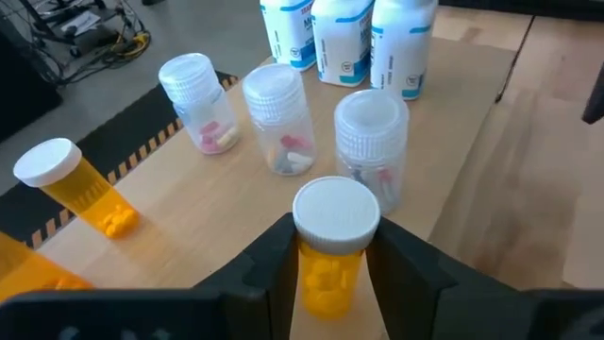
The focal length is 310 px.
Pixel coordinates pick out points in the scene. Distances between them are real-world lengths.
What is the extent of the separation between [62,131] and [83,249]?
6.734 ft

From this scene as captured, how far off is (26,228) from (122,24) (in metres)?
1.88

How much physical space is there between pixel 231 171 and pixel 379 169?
0.352ft

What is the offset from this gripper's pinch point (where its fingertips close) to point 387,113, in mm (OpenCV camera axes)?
(26, -44, 23)

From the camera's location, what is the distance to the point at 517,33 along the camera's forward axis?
0.34 meters

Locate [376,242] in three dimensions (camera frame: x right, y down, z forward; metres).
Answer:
(0.021, 0.021, 0.090)

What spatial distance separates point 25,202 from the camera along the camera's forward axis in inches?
56.21

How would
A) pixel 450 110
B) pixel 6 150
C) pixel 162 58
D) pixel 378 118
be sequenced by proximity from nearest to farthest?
pixel 378 118
pixel 450 110
pixel 6 150
pixel 162 58

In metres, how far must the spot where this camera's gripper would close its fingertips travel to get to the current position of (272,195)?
0.09

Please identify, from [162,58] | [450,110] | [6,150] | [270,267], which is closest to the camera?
[270,267]

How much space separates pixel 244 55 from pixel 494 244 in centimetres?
208.7

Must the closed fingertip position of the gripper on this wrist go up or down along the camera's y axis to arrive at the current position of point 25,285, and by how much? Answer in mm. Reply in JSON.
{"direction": "down", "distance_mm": 32}

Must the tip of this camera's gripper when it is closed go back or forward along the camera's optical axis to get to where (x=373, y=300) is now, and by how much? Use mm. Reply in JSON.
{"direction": "forward", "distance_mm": 32}

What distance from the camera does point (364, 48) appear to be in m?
0.22

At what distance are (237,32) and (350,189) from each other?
248.3 centimetres

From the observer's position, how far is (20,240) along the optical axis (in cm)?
128.8

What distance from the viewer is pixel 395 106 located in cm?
13.4

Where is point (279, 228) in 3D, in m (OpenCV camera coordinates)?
(-0.007, 0.016, 0.091)

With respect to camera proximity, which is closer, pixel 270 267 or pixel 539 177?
pixel 270 267

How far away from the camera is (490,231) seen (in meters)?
0.20

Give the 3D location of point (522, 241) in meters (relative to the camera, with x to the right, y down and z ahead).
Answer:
(0.139, 0.044, 0.193)

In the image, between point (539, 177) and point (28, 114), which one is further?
point (28, 114)

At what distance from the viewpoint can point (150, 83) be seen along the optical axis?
196.9 cm

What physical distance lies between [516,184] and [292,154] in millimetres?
166

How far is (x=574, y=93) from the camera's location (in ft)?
0.89

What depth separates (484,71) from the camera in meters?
0.23
